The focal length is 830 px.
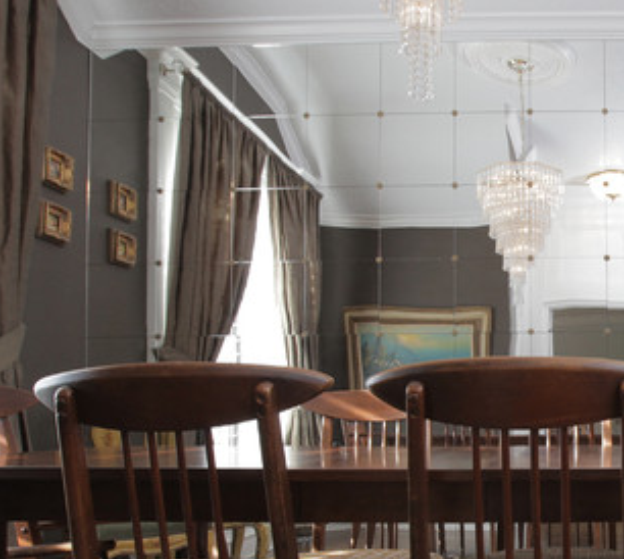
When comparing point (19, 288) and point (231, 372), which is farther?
point (19, 288)

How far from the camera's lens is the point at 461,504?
4.84 ft

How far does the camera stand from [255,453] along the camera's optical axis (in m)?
1.92

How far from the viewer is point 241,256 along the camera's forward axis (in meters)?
4.69

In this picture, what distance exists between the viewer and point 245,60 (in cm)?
475

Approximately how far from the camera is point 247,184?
4709 millimetres

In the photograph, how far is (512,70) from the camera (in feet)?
14.7

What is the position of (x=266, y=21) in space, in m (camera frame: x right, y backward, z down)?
(-0.22, -4.65, -1.34)

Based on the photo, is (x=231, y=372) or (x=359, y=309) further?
(x=359, y=309)

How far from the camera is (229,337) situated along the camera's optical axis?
15.3ft

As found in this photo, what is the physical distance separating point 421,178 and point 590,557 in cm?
271

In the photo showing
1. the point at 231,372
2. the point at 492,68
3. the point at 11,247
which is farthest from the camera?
the point at 492,68

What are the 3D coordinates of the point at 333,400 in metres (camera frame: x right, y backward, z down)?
(0.08, -2.88, 0.42)

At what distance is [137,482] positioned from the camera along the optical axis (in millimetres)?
1566

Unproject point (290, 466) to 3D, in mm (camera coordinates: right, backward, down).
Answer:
(-42, -1664, 377)

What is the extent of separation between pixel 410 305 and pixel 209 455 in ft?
10.7

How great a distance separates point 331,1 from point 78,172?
1.53 meters

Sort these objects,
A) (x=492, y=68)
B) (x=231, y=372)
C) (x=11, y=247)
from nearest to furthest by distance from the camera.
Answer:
(x=231, y=372) < (x=11, y=247) < (x=492, y=68)

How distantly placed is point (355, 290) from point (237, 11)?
5.13ft

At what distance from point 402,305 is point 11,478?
3116mm

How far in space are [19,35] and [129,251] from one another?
131 cm

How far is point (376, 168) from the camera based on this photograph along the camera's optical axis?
15.0ft

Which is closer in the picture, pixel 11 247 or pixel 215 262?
pixel 11 247
